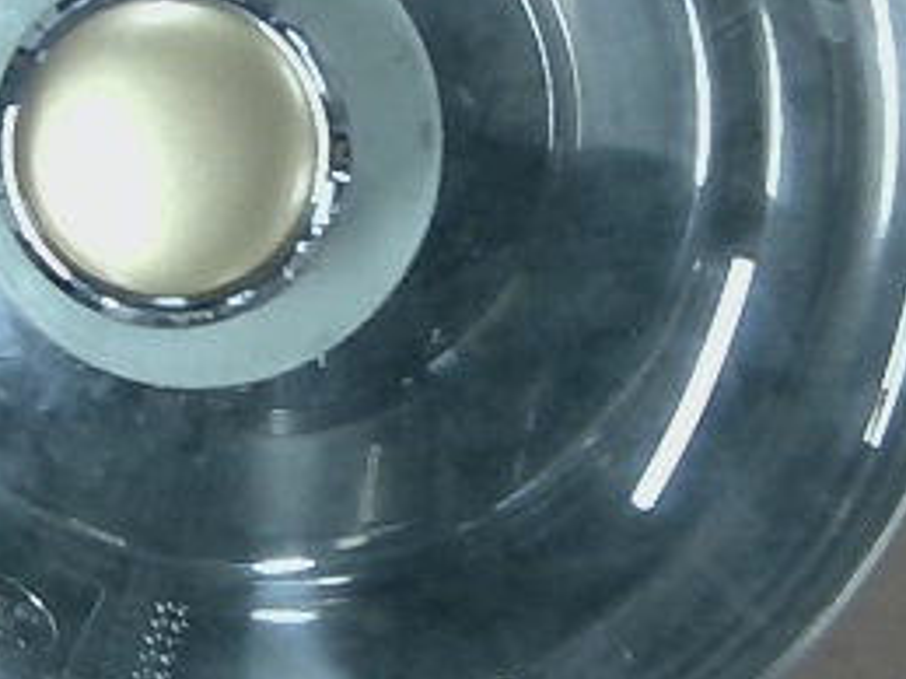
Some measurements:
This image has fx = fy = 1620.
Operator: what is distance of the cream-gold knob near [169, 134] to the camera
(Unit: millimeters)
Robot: 198 mm
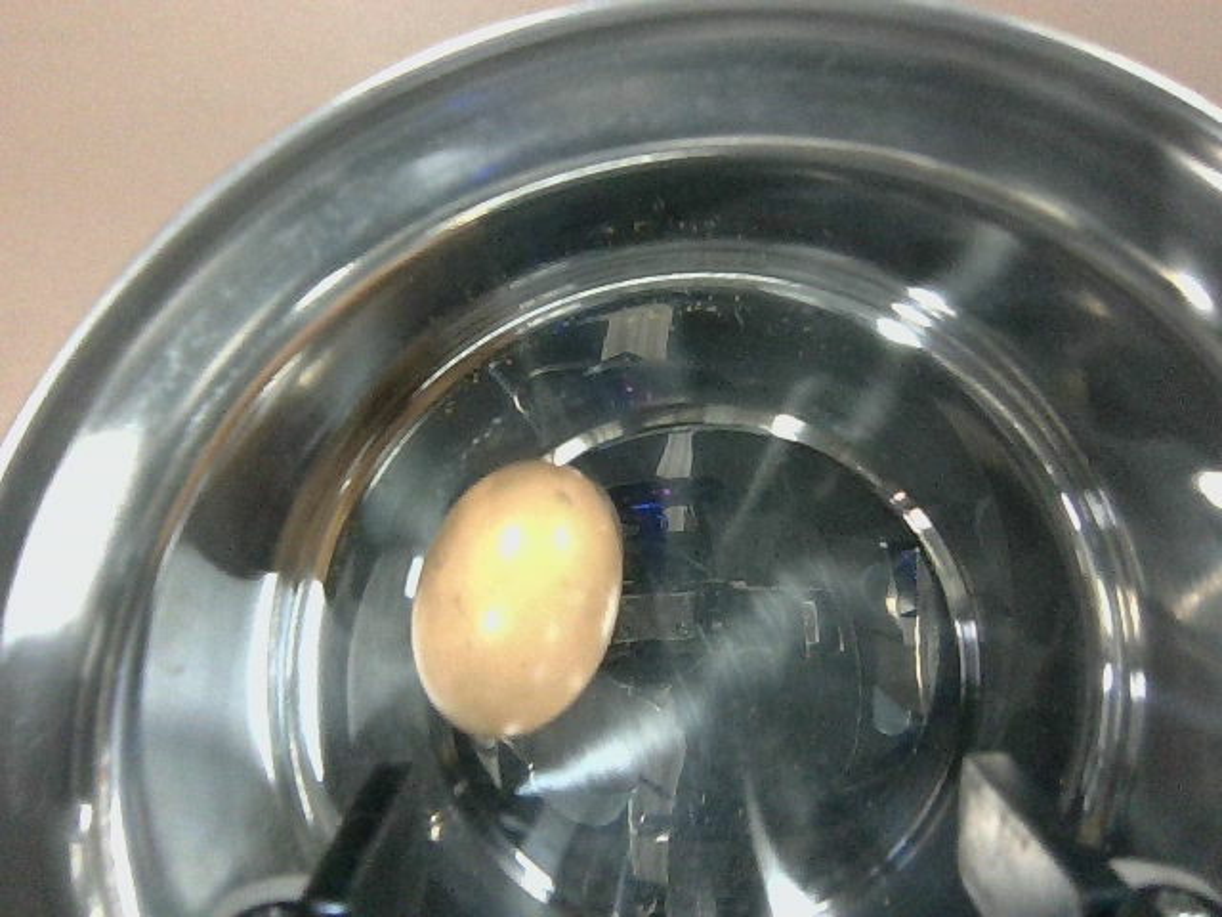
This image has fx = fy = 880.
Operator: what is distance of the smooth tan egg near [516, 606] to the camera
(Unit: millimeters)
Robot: 176 mm
